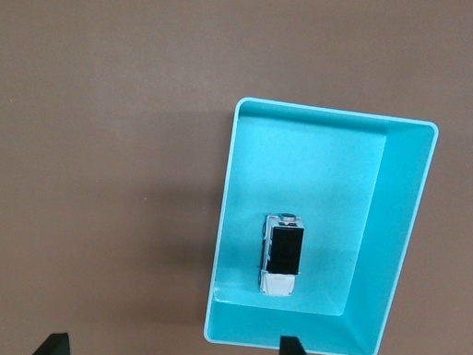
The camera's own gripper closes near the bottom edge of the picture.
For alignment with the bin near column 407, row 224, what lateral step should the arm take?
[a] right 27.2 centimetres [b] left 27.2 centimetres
a
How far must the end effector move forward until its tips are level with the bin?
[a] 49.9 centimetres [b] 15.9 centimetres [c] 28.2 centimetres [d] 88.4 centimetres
c
